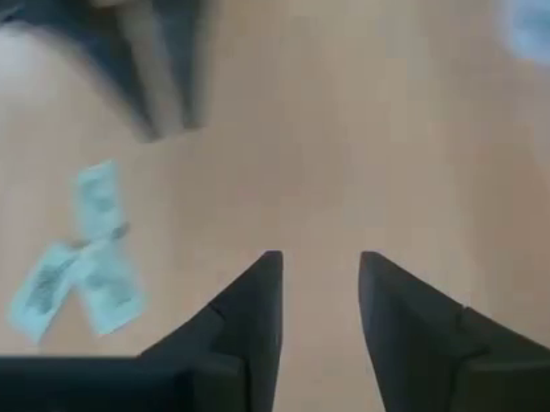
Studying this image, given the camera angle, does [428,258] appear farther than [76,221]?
No

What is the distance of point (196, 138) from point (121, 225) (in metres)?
0.082

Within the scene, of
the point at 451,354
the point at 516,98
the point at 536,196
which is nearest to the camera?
the point at 451,354

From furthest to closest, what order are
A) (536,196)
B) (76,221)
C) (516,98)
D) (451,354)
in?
(76,221), (516,98), (536,196), (451,354)

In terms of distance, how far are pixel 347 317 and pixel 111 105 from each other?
24.5cm

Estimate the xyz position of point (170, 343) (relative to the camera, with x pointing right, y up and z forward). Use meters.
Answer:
(-0.015, -0.020, 0.062)

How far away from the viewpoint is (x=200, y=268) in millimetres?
281

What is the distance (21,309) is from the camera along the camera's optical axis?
0.982 feet

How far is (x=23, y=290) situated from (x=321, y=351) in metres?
0.214

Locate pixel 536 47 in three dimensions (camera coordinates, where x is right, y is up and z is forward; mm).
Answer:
(172, 104, 280)

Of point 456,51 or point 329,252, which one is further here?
point 456,51

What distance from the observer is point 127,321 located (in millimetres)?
279

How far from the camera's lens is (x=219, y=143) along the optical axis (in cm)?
31.0

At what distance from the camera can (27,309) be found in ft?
0.980

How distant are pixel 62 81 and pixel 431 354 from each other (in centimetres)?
38.4

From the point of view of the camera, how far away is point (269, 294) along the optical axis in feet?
0.266

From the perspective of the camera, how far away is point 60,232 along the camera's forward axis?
0.314 meters

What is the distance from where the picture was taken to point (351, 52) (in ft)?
1.023

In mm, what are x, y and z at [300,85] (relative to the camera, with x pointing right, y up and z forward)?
(18, 87, 312)

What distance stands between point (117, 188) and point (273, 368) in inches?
10.23

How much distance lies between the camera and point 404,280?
88 mm

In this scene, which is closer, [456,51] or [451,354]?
[451,354]

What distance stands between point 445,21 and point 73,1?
24.2 cm
